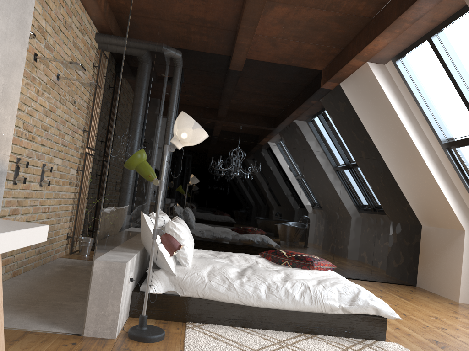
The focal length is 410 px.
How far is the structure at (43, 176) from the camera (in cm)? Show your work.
Edge pixels: (44, 163), (41, 187)
Actual size ≈ 25.3 cm
Size in pixels = √((44 - 41)² + (187 - 163)²) = 24 px
Depth = focal length · actual size / size in pixels = 410 · 25.3 / 24 = 432.2 cm
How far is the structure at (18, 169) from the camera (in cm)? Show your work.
Edge pixels: (20, 158), (15, 184)
Actual size ≈ 24.6 cm
Size in pixels = √((20 - 15)² + (184 - 158)²) = 26 px
Depth = focal length · actual size / size in pixels = 410 · 24.6 / 26 = 387.9 cm
